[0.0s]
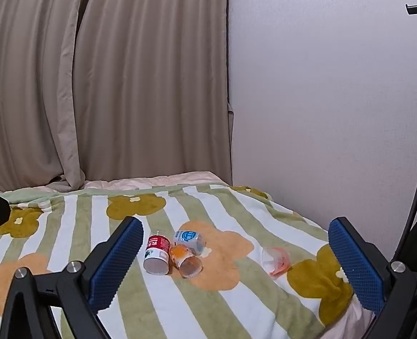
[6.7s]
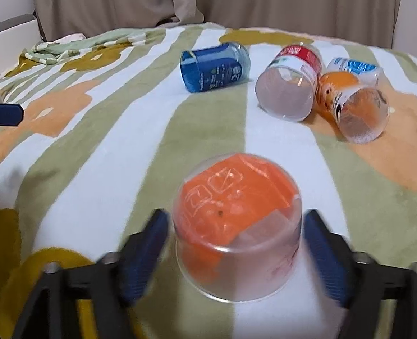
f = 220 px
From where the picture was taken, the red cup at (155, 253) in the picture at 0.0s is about forty-eight centimetres away.
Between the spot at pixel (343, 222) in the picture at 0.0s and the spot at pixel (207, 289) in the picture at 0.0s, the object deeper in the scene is the spot at pixel (207, 289) in the picture at 0.0s.
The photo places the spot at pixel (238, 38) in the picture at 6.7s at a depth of forty-six centimetres.
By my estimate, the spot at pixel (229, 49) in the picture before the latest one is one hundred twenty-two centimetres from the camera.
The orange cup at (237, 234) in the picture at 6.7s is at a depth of eight centimetres.
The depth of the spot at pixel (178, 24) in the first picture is one hundred twelve centimetres.
